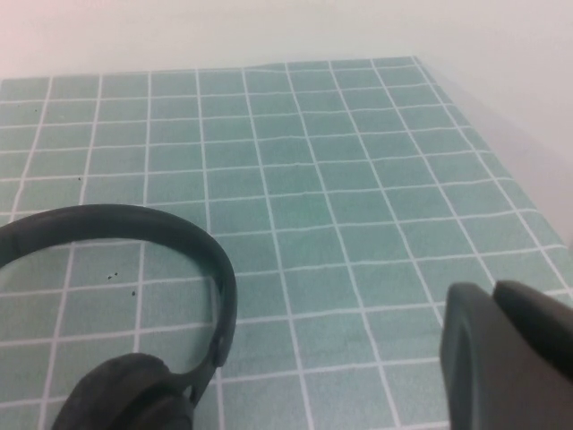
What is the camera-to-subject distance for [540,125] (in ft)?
2.47

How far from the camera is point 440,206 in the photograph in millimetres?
446

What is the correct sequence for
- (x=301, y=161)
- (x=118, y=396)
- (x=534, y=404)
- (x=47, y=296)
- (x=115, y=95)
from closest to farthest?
(x=534, y=404) → (x=118, y=396) → (x=47, y=296) → (x=301, y=161) → (x=115, y=95)

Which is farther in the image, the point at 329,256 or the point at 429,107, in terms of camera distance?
the point at 429,107

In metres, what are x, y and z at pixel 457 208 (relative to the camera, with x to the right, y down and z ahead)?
(0.146, -0.011, 0.444)

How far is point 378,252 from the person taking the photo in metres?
0.40

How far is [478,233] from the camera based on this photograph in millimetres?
423

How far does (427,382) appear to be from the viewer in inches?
12.73

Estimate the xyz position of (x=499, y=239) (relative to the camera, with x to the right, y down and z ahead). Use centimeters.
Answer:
(16.9, 1.4, 41.8)

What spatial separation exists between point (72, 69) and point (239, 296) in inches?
14.24

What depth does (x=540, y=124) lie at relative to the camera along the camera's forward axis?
0.75m

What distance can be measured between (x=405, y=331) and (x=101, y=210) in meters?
0.23

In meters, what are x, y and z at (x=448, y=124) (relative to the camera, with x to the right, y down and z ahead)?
(0.167, -0.095, 0.539)

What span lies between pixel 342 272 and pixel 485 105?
43.9cm

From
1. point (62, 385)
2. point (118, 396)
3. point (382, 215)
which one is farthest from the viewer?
point (382, 215)

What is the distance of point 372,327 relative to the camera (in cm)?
35.2

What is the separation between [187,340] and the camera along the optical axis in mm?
340

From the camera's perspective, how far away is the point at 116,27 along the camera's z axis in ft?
1.85

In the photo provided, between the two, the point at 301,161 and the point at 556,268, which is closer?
the point at 556,268

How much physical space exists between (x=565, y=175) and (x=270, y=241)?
2.016 feet

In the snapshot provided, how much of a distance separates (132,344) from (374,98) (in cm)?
36.7

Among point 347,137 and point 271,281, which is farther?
point 347,137

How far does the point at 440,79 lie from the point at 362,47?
0.12 m
